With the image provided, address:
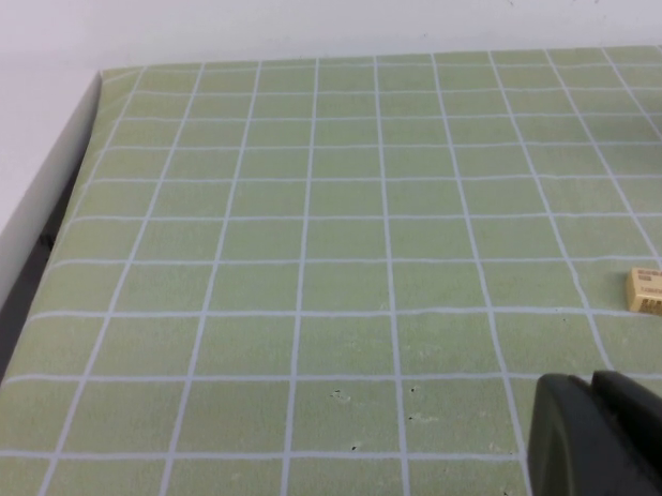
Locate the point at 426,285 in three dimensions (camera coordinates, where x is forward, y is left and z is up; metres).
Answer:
(0.343, -0.051, -0.020)

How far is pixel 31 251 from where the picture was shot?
1.346ft

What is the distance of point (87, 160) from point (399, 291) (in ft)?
0.822

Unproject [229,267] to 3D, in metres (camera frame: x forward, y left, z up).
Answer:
(0.359, 0.056, -0.011)

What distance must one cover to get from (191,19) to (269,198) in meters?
0.234

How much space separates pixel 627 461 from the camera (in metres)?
0.082

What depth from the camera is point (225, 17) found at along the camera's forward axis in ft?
1.825

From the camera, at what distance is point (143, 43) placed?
0.570 meters

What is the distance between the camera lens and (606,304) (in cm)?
33.0

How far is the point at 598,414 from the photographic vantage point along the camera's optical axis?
9.4 cm

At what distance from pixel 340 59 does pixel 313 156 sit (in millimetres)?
155

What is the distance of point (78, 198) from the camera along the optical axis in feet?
1.365

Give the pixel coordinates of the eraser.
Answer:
(652, 290)

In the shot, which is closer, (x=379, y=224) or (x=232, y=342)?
(x=232, y=342)

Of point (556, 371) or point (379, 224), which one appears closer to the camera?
point (556, 371)

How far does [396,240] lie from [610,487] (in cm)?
29.9

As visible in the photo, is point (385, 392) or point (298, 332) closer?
point (385, 392)

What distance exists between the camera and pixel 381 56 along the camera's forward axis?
0.565m
